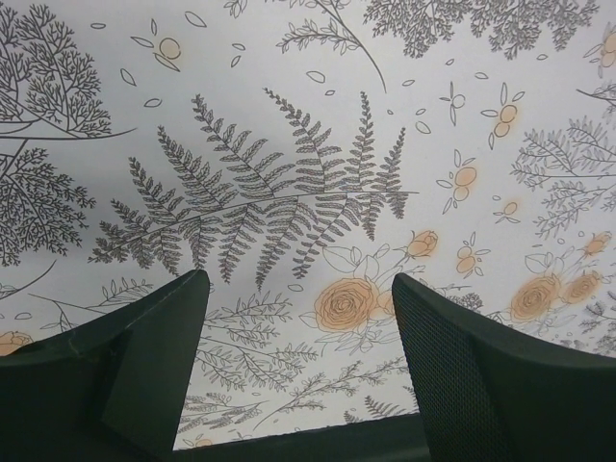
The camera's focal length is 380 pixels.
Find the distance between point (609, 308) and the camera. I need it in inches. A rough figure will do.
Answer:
12 in
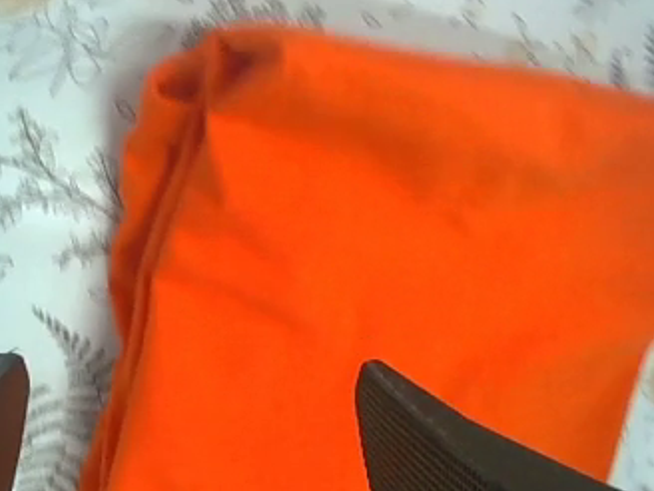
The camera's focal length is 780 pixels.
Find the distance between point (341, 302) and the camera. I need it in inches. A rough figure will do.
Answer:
10 in
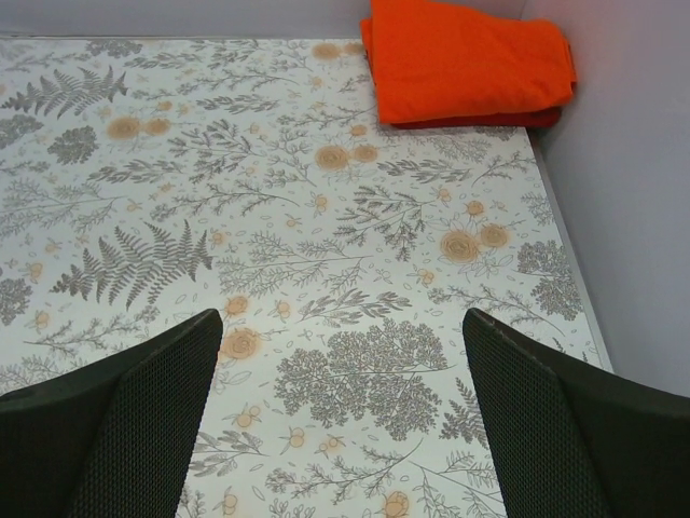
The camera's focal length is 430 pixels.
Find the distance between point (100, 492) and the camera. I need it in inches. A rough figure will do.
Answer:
3 in
